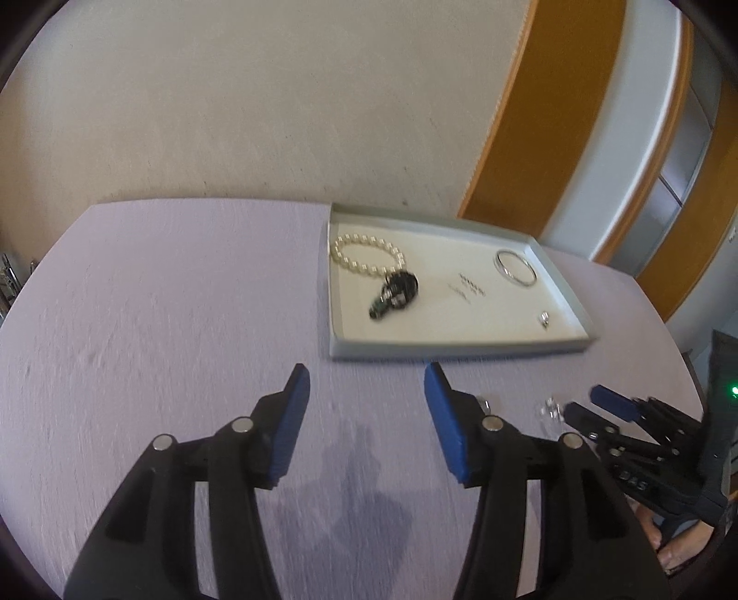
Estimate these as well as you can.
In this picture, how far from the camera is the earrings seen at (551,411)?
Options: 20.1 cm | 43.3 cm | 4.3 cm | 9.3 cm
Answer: 20.1 cm
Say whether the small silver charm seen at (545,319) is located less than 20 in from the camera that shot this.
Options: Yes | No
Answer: Yes
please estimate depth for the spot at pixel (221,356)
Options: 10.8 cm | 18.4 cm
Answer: 18.4 cm
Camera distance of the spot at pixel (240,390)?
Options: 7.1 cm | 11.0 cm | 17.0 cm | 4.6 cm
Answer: 17.0 cm
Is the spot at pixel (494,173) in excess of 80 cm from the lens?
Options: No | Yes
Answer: No
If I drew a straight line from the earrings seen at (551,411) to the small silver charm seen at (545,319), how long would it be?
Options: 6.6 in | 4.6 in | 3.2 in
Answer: 4.6 in
